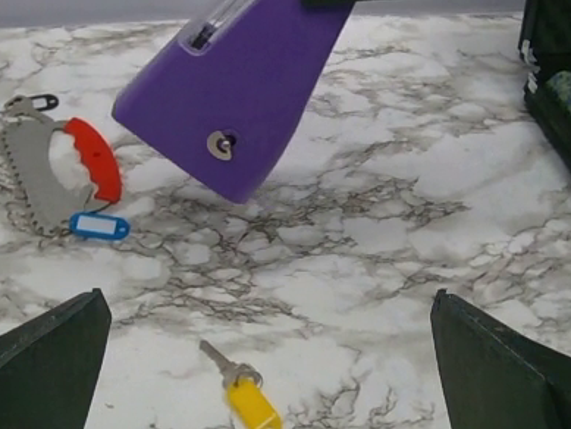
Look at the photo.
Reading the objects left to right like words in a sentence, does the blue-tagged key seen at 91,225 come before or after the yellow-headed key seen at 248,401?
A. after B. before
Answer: B
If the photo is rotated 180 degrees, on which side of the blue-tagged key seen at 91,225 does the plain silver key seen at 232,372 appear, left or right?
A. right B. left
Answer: B
